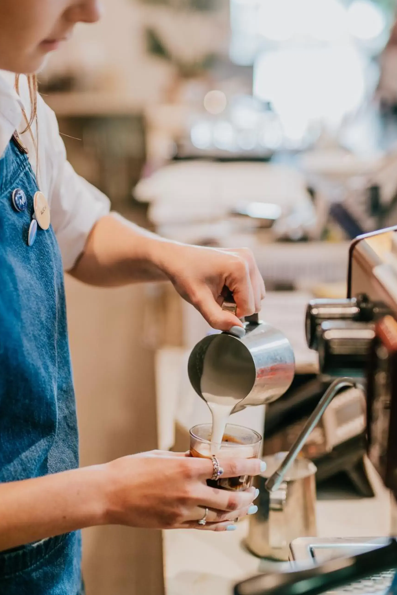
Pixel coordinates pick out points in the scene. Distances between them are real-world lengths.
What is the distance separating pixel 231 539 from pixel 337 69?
4485 millimetres

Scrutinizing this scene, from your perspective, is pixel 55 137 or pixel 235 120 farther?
pixel 235 120

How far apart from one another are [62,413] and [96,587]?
4.74ft

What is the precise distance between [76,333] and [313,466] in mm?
2838

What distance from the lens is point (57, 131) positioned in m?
1.05

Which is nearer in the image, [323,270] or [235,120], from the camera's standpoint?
[323,270]

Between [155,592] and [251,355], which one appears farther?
[155,592]

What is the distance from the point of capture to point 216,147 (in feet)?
11.8

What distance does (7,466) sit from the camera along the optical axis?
2.50 ft

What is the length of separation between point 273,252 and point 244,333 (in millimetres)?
1363

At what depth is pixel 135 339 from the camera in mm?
3608

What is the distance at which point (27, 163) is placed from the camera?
863mm

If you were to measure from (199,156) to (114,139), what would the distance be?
200cm

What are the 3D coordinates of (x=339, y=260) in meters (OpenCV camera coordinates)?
(0.48, -0.13, 2.31)

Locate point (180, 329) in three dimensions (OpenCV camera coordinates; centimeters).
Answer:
(-6, 10, 206)

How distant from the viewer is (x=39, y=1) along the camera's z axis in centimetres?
65

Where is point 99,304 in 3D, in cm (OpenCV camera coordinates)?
(-61, 4, 416)

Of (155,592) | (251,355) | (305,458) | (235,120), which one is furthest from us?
(235,120)

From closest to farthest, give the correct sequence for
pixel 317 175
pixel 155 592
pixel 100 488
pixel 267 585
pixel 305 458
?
pixel 267 585
pixel 100 488
pixel 305 458
pixel 155 592
pixel 317 175

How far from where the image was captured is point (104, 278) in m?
1.14

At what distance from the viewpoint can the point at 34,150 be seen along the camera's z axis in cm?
93

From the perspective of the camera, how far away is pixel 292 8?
492 centimetres

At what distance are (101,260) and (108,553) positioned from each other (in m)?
1.50
